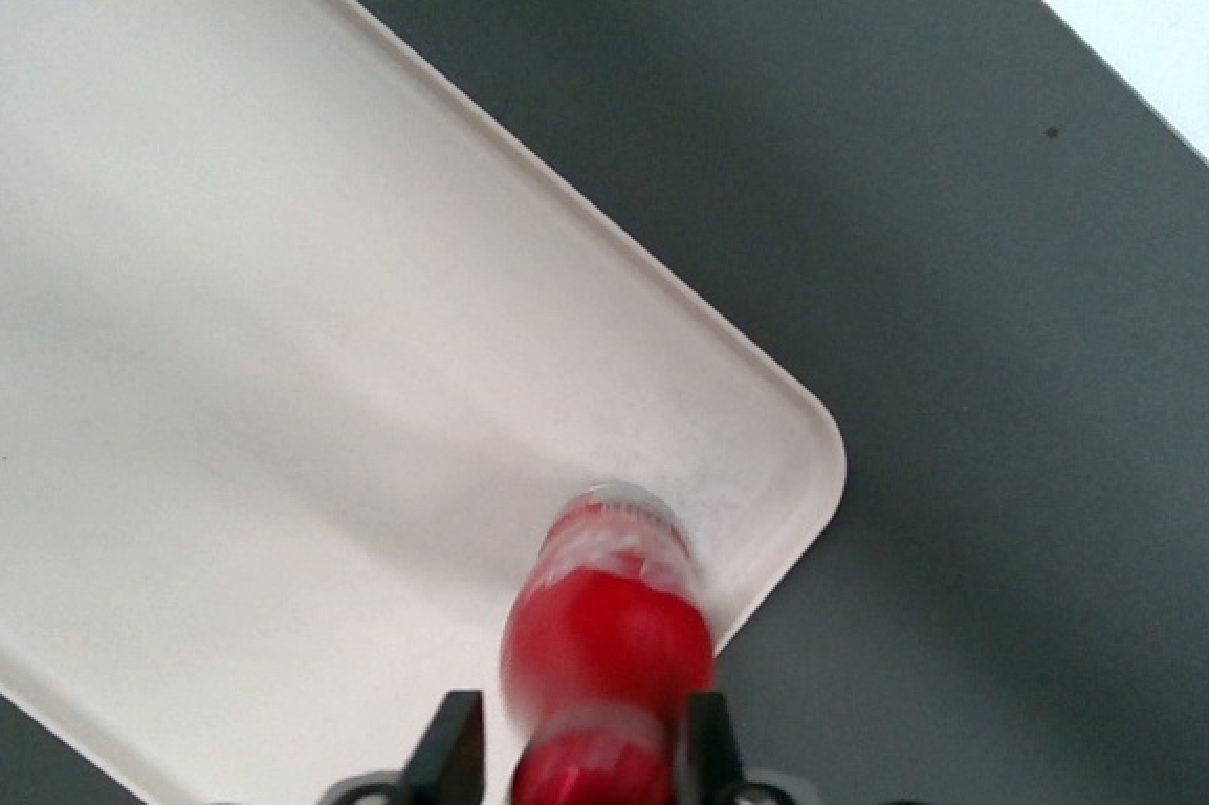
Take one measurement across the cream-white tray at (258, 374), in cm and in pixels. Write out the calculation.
Physical span ≈ 27.2 cm
Edges: (3, 692), (489, 117)
Span in pixels = √((489 - 3)² + (692 - 117)²) = 753 px
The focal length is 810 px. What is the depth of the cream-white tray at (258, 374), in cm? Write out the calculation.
Depth = focal length × physical span / span in pixels = 810 × 27.2 / 753 = 29.3 cm
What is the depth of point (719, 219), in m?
0.300
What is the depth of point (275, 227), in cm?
28.8
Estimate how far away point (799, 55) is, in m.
0.299
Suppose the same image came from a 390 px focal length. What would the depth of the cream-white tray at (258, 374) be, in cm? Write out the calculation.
Depth = focal length × physical span / span in pixels = 390 × 27.2 / 753 = 14.1 cm
